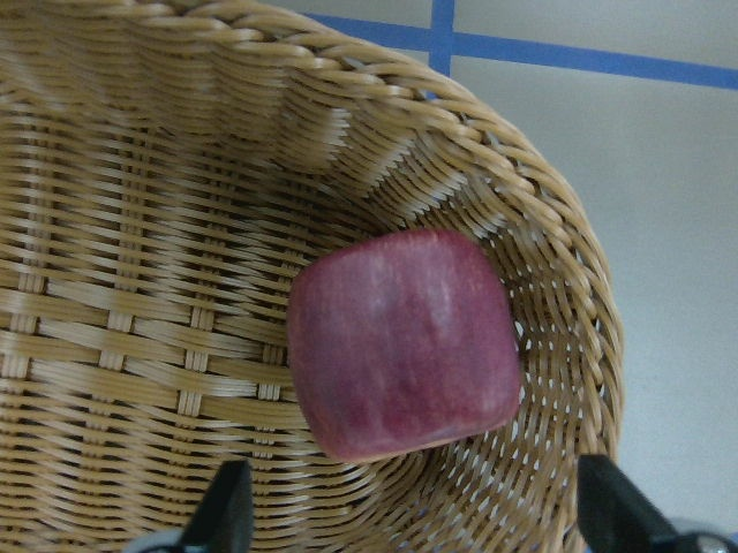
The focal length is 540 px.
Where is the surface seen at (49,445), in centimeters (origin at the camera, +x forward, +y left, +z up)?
(21.7, 13.1, -6.9)

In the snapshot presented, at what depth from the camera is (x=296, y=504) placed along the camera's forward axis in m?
0.238

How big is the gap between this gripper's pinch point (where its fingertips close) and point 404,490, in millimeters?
96

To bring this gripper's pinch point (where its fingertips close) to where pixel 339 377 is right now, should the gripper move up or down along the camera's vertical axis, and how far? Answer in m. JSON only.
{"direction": "up", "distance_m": 0.025}

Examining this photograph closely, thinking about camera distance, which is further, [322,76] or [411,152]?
[411,152]

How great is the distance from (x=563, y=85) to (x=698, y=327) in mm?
141

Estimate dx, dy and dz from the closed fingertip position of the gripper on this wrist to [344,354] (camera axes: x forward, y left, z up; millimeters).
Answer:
(12, 21, 33)

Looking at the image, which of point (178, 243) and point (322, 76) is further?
point (178, 243)

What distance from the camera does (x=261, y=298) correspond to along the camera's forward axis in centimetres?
22.4

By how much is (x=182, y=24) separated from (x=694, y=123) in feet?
0.789

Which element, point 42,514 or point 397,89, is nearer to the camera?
point 397,89

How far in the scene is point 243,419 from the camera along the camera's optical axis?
0.746 feet

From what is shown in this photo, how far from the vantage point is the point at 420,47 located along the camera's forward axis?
24.0 cm

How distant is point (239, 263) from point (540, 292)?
0.398ft

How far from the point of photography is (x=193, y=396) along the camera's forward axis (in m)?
0.222

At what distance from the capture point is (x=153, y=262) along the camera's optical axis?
21.9cm

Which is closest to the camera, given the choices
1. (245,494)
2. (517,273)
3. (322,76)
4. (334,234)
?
(245,494)

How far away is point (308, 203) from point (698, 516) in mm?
262

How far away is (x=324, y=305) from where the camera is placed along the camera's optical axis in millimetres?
174

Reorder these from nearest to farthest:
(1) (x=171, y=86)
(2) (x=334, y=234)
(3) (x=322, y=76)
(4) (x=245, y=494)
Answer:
(4) (x=245, y=494) < (3) (x=322, y=76) < (1) (x=171, y=86) < (2) (x=334, y=234)

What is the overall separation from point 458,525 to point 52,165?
220 mm

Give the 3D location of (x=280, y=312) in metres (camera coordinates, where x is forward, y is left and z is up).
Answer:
(0.226, 0.038, -0.015)

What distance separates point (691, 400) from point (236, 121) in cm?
25.9

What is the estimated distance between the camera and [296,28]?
0.160 meters

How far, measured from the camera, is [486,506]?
0.224 metres

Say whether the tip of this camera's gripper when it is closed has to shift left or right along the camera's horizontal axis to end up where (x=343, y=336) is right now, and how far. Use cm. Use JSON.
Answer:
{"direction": "left", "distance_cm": 2.1}

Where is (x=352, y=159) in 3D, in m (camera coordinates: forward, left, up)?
(0.207, 0.007, 0.045)
